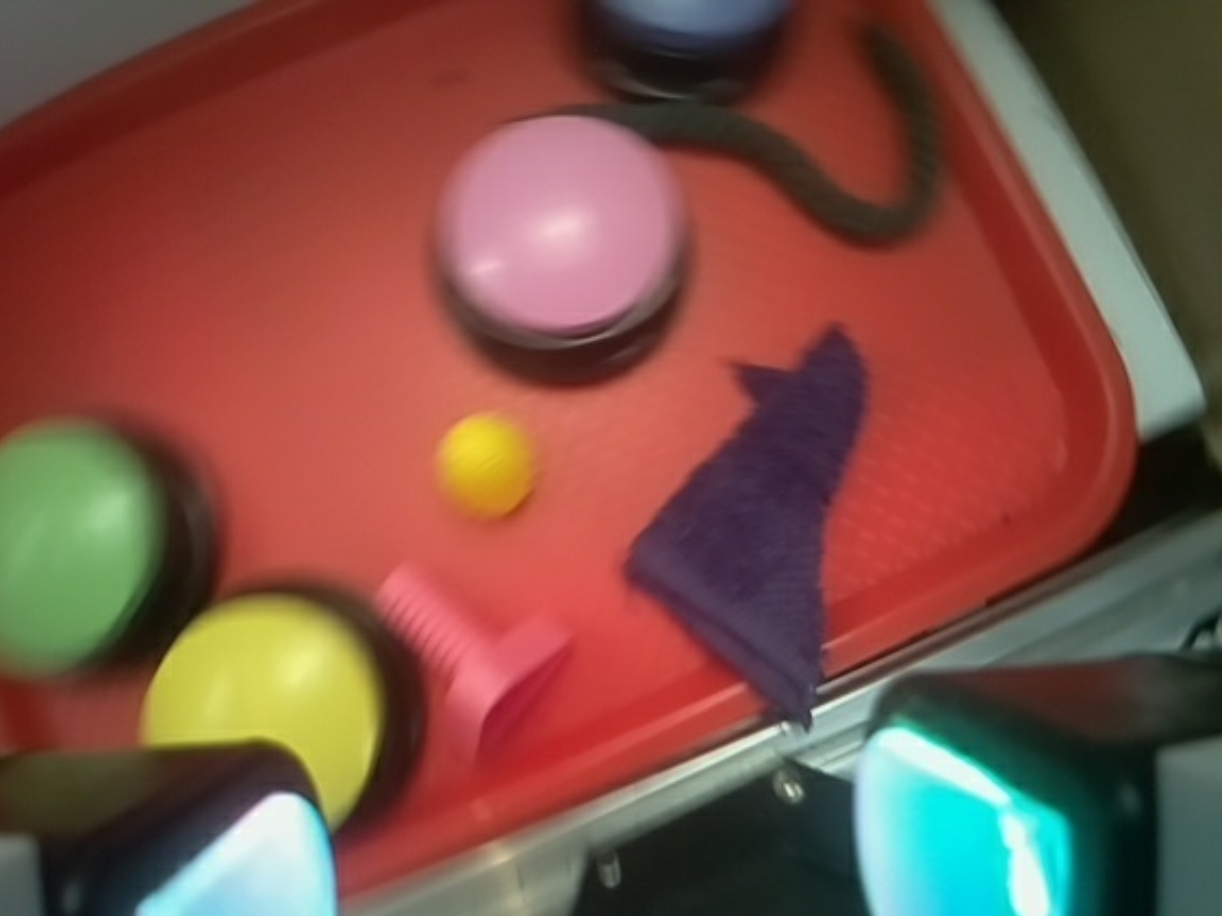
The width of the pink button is 8 centimeters.
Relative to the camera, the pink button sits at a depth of 22 centimeters.
